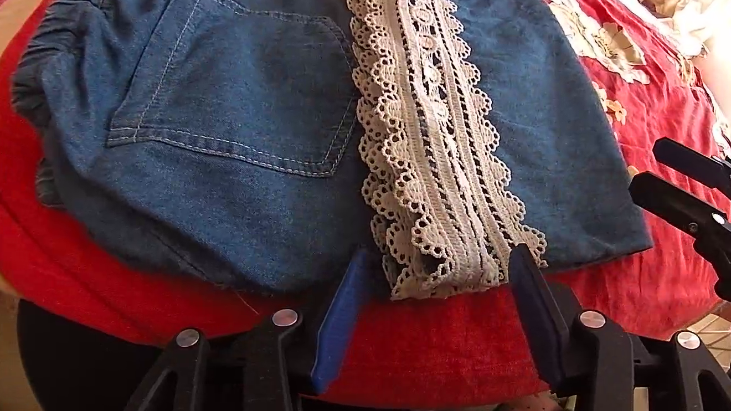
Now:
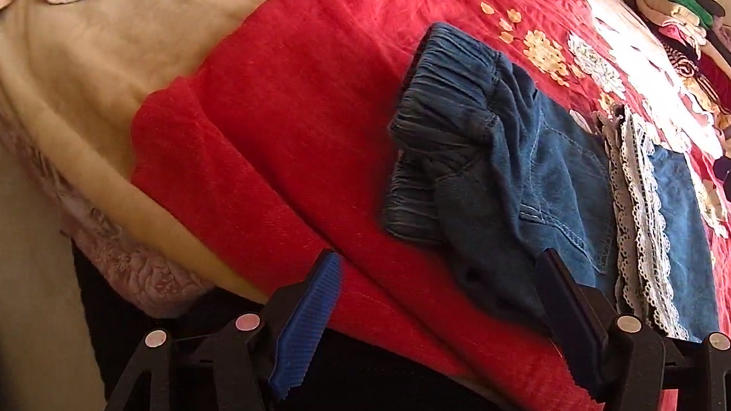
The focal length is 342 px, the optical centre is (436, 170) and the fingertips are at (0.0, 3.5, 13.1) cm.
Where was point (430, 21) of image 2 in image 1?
out of view
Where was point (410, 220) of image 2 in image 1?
[46, 188]
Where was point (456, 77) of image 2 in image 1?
[45, 36]
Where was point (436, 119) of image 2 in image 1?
[21, 90]
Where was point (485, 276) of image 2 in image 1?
[90, 229]
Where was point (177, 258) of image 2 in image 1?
out of view
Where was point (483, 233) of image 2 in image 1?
[67, 181]
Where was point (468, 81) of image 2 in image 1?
[55, 33]
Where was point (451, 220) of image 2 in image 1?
[55, 177]
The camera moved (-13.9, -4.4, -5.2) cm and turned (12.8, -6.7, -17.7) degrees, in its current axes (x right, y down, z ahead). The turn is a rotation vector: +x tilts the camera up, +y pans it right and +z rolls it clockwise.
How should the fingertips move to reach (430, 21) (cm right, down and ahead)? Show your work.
In image 1: out of view, so can't triangulate
Estimated depth ≈ 27.9 cm
Right of the camera ≈ -0.5 cm
Down from the camera ≈ -13.1 cm
From the fingertips = (right, down, depth) - fingertips = (-0.5, -13.1, 27.9) - (0.0, 3.5, 13.1) = (-0.5, -16.6, 14.8) cm
Between the fingers? no
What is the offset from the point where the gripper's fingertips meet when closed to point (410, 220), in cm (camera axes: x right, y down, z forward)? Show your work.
In image 1: (46, 188)
Lens distortion: too large to triangulate
Estimated depth ≈ 13.8 cm
Right of the camera = (x - centre x) × depth / focal length = (410 - 436) × 13.8 / 342 = -1.0 cm
Down from the camera = (y - centre y) × depth / focal length = (220 - 170) × 13.8 / 342 = 2.0 cm
From the fingertips = (right, down, depth) - fingertips = (-1.0, 2.0, 13.8) - (0.0, 3.5, 13.1) = (-1.0, -1.5, 0.7) cm
Between the fingers? maybe
